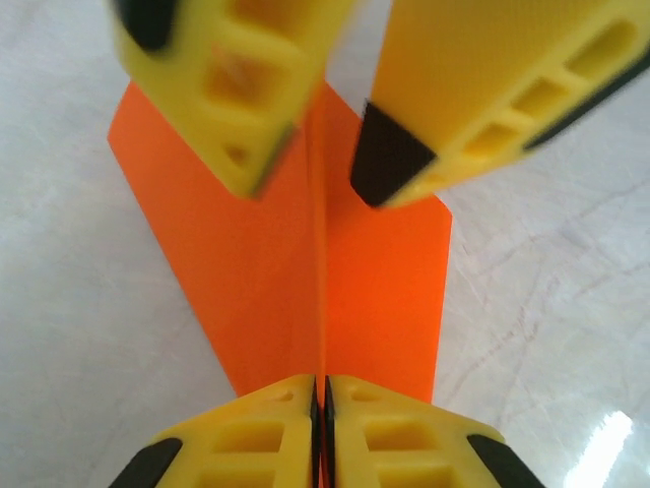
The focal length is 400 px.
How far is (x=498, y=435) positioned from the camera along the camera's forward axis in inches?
2.53

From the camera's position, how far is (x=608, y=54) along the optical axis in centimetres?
6.8

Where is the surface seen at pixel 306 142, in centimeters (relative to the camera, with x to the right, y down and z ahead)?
(-0.5, -4.0, 15.6)

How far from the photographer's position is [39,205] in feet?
0.50

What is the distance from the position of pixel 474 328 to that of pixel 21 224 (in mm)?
168

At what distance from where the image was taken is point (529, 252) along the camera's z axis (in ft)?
0.47

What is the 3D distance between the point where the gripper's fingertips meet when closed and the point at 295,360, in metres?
0.04

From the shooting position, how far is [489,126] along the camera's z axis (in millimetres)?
80

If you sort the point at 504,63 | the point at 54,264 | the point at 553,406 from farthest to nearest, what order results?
the point at 54,264
the point at 553,406
the point at 504,63

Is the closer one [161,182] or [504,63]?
[504,63]

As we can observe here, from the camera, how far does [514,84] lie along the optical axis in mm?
64

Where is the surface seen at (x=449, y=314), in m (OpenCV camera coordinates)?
(0.043, 0.023, 0.133)

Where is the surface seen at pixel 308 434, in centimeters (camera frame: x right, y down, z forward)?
(-0.2, 3.1, 6.5)

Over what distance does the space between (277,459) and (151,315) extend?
90 millimetres

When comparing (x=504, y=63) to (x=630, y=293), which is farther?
(x=630, y=293)

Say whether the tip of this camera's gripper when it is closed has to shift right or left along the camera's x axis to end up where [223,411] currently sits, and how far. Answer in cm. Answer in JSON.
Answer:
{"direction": "left", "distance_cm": 1.8}

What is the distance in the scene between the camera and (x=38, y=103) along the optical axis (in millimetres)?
177

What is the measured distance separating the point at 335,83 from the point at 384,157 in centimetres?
10.4

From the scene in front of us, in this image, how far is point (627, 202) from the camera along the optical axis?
15.3 cm

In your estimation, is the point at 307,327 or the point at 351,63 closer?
the point at 307,327

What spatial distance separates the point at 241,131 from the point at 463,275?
0.10 meters

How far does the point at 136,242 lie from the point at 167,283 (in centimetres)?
2.1

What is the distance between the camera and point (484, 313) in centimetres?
13.3

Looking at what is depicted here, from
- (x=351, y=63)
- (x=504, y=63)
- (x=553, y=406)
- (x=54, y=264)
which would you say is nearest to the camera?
(x=504, y=63)

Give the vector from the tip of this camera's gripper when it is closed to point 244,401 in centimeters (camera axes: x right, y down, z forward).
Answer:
(-1.5, -0.5, -1.7)

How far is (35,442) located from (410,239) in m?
0.13

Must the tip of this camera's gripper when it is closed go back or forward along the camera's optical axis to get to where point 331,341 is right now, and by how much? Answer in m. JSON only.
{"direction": "forward", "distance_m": 0.037}
